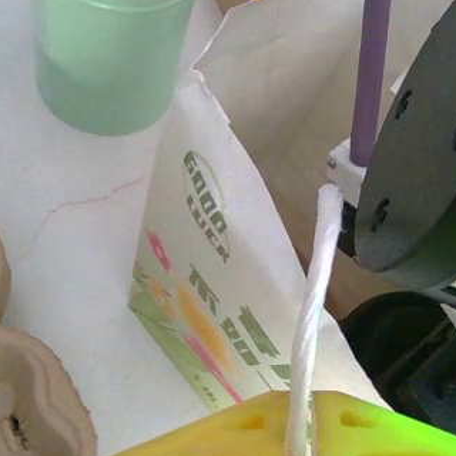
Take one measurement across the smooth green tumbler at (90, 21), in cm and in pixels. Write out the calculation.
Real size ≈ 9.4 cm
Edge pixels: (32, 8), (182, 43)
Size in pixels = √((182 − 32)² + (43 − 8)²) = 154 px
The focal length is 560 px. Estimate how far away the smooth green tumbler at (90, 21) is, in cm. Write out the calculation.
Distance = focal length × real size / size in pixels = 560 × 9.4 / 154 = 34.2 cm
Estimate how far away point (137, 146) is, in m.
0.438
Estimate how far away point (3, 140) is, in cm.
40.5
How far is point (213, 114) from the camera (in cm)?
15.7
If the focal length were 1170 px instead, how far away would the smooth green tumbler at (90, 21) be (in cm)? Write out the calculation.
Distance = focal length × real size / size in pixels = 1170 × 9.4 / 154 = 71.4 cm
